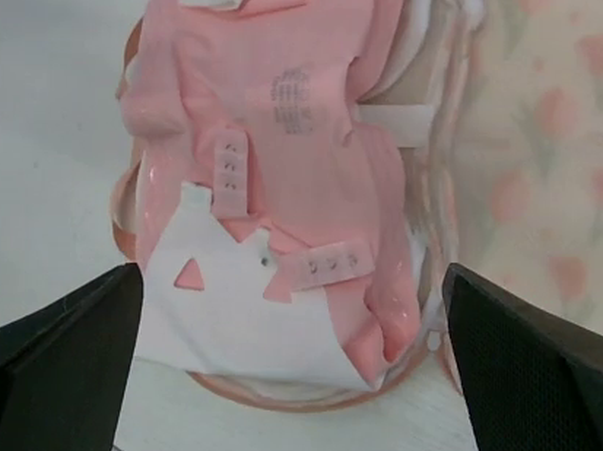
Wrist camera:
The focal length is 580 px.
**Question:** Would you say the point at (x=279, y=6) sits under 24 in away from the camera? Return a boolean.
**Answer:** True

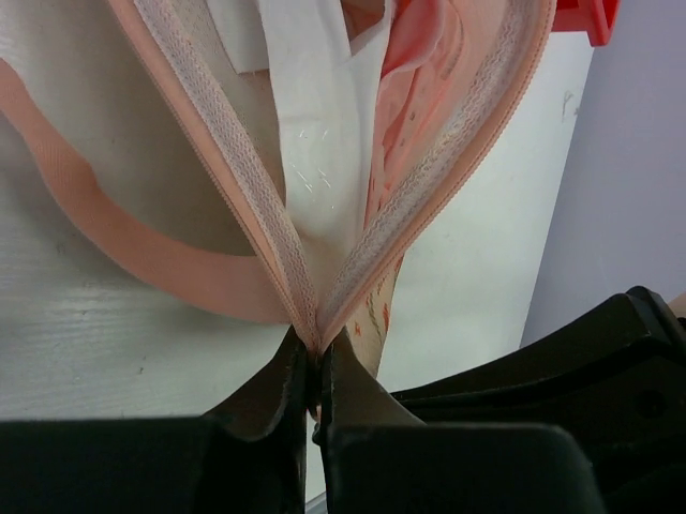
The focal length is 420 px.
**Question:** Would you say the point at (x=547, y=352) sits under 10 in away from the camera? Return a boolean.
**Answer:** True

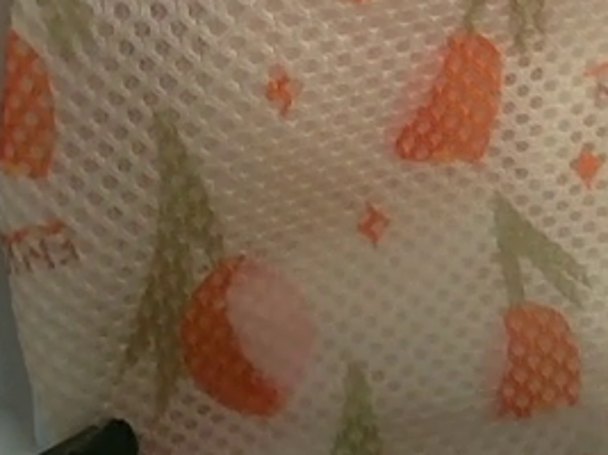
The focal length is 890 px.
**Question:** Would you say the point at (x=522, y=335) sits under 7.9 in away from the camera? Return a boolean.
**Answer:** True

